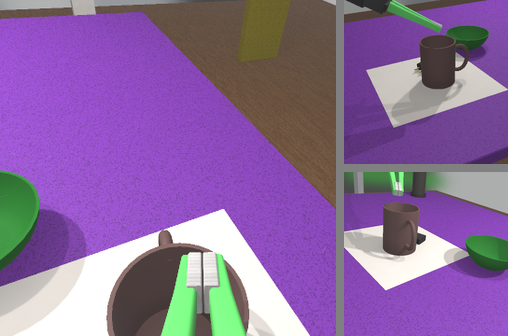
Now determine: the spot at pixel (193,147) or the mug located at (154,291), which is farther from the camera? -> spot at pixel (193,147)
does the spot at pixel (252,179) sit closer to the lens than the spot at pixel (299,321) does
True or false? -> false
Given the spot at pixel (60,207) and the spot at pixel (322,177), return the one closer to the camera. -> spot at pixel (60,207)
